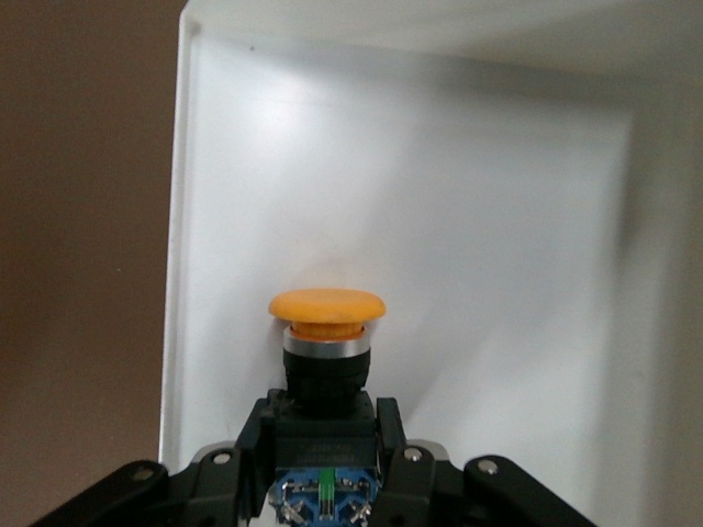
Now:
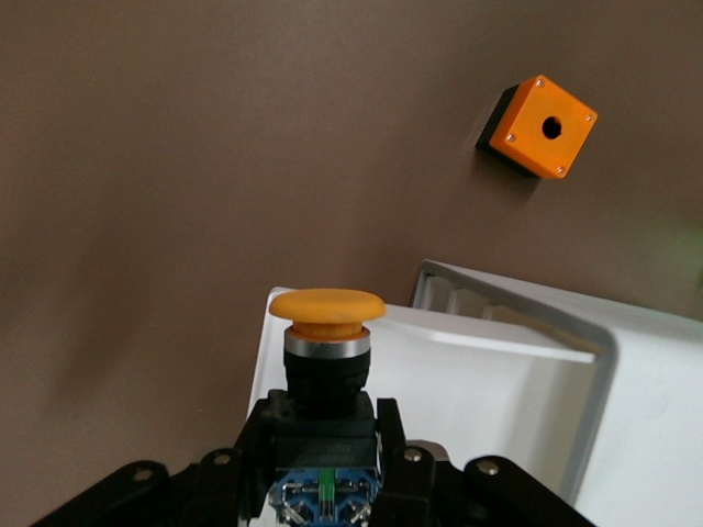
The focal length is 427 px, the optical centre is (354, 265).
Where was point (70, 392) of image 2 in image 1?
[28, 366]
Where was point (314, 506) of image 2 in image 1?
moved
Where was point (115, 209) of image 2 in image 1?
[63, 129]
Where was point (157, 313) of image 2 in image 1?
[125, 254]
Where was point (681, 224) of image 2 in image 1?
out of view
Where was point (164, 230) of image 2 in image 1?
[122, 149]
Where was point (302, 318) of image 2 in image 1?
moved
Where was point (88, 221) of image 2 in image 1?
[31, 147]
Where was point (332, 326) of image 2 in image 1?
moved
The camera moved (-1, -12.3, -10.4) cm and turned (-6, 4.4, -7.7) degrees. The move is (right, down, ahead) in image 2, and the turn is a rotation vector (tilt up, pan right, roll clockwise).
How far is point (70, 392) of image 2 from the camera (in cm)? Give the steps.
In image 1: (28, 366)
Lens distortion: small
Without the rotation = (28, 366) rotated by (6, -4.4, 7.7) degrees = (-30, 276)
Parallax in y = 276 - 392 = -116 px
Pixels from centre = 276 - 265 = 11 px
Depth = (focal length × move down - pixels from centre × move ahead) / parallax = (427 × (-12.3) - 11 × (-10.4)) / (-116) = (-5252.1 - (-114.4)) / (-116) = -5137.7 / (-116) = 44.3 cm
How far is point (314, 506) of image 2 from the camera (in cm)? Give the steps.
In image 1: it moved, so can't triangulate
Estimated depth ≈ 13.2 cm
